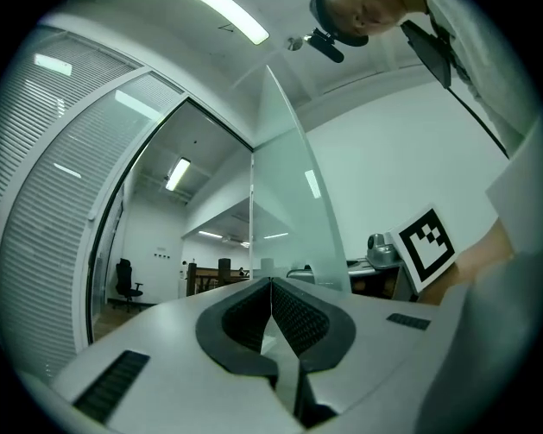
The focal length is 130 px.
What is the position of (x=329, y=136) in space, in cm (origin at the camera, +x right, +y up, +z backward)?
(62.4, 86.2, -120.1)

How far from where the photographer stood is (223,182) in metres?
2.75

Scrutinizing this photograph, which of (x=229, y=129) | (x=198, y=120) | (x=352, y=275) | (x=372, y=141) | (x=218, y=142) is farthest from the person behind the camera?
(x=218, y=142)

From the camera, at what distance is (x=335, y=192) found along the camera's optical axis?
101.5 cm

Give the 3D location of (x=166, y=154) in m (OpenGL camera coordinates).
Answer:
(-2.681, 1.603, -2.572)

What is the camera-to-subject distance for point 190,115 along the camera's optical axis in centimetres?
202.1

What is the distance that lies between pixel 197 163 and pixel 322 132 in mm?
3150

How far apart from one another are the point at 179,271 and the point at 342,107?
566.4cm

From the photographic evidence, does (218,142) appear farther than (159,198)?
No

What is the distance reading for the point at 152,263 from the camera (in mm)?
2820

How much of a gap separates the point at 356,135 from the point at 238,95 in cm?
178.1

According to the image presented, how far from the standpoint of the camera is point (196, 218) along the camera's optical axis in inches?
125.17

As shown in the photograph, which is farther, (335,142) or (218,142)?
(218,142)

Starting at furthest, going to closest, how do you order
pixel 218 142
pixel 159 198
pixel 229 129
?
pixel 159 198 > pixel 218 142 > pixel 229 129

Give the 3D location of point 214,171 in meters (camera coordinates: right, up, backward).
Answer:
(-1.593, 1.282, -3.351)

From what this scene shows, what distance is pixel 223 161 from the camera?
3.15m

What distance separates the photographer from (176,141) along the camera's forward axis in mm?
2416

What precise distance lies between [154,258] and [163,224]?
3.510 ft

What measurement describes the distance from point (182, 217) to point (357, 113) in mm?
5112

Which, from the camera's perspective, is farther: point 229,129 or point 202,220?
point 202,220

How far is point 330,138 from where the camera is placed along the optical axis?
46.83 inches

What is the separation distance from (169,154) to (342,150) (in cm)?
374.8

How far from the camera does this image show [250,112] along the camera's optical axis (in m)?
1.64
